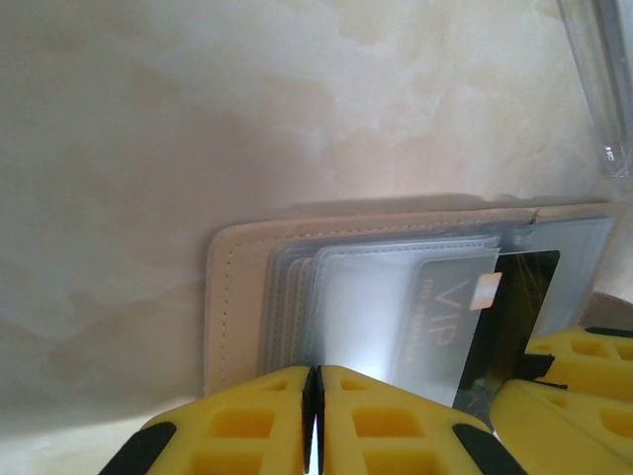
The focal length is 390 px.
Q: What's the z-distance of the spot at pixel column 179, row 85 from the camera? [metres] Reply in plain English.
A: The distance from the camera to the spot at pixel column 179, row 85 is 0.063 metres.
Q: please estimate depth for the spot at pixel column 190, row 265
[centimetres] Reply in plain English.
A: Measured from the camera, the spot at pixel column 190, row 265 is 7.7 centimetres away.
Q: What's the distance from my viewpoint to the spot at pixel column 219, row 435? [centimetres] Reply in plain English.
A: The spot at pixel column 219, row 435 lies at roughly 6.6 centimetres from the camera.
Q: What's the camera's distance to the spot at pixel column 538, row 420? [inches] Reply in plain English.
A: The camera is separated from the spot at pixel column 538, row 420 by 4.2 inches.
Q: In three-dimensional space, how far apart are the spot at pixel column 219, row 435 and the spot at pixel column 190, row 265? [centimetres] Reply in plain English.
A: A straight line from the spot at pixel column 219, row 435 to the spot at pixel column 190, row 265 would be 3.2 centimetres long.
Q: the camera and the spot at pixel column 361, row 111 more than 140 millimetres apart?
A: no
